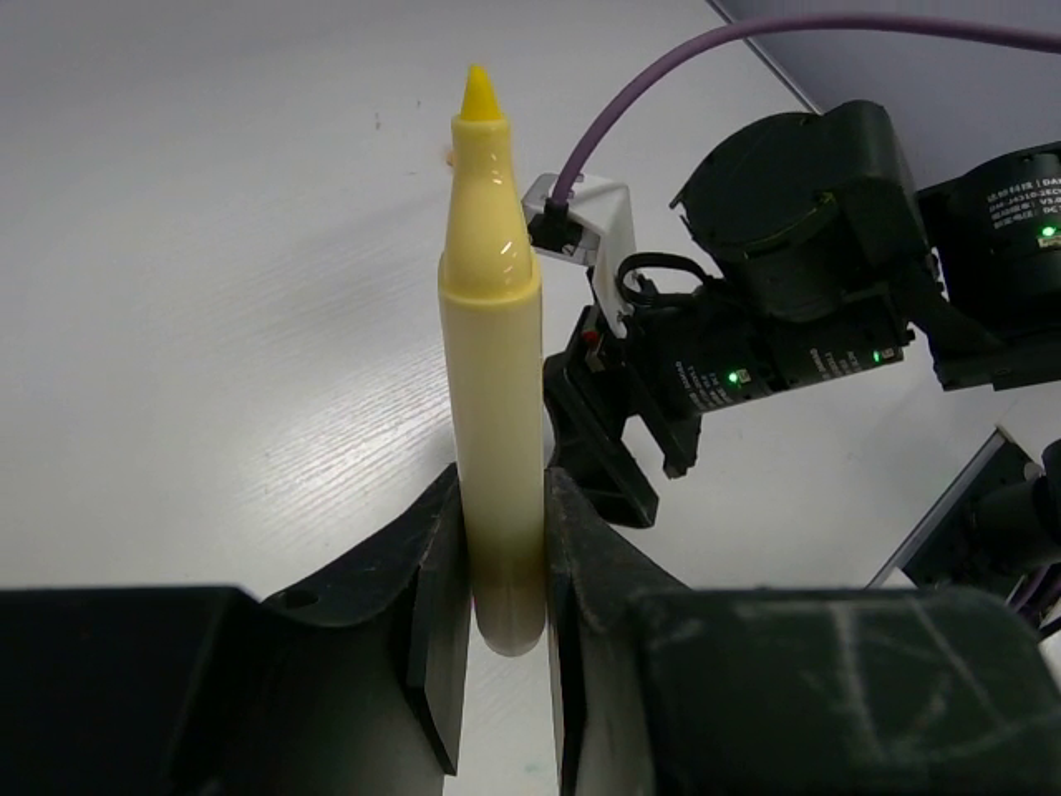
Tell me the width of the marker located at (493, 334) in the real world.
1.5 centimeters.

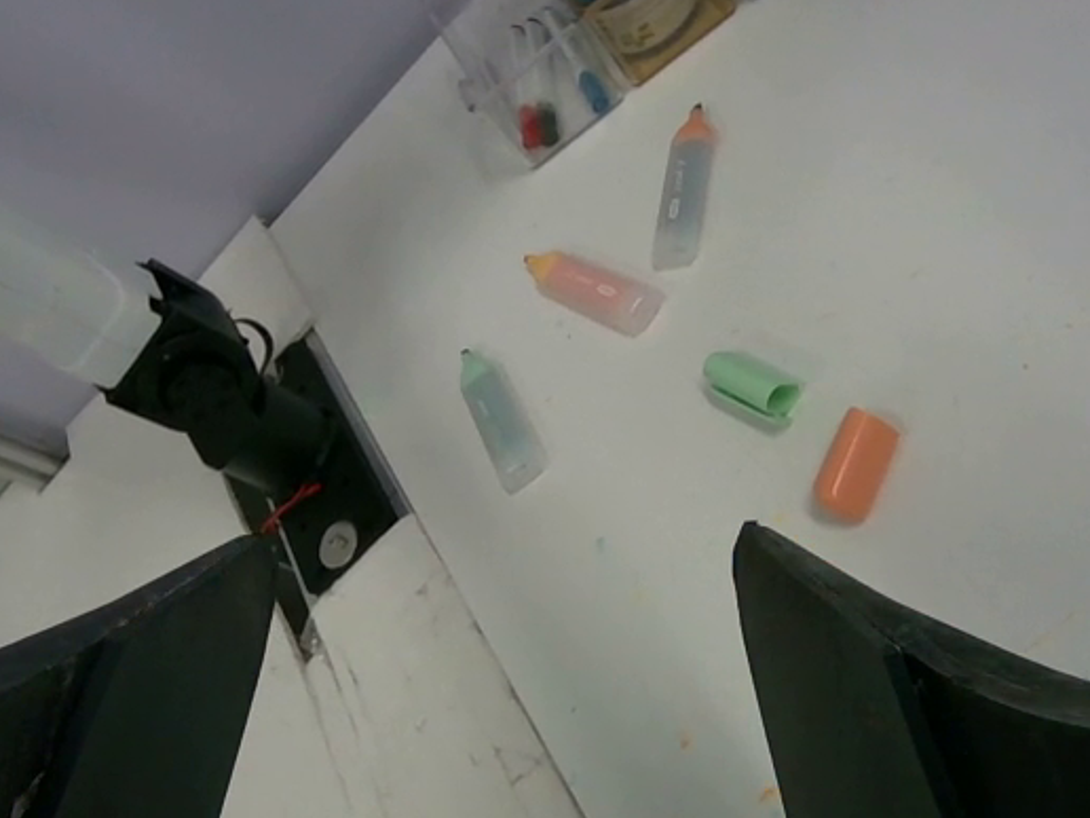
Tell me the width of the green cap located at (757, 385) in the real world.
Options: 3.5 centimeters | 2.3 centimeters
2.3 centimeters

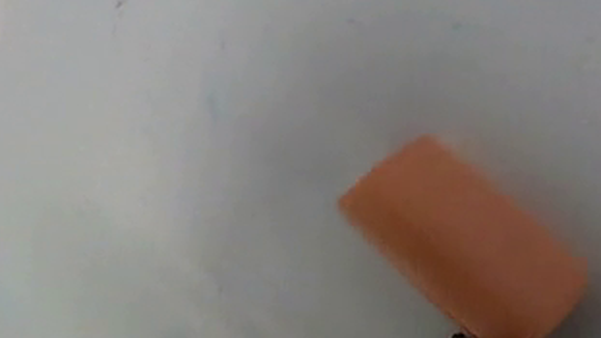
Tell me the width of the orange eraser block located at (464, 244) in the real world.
2.5 centimeters.

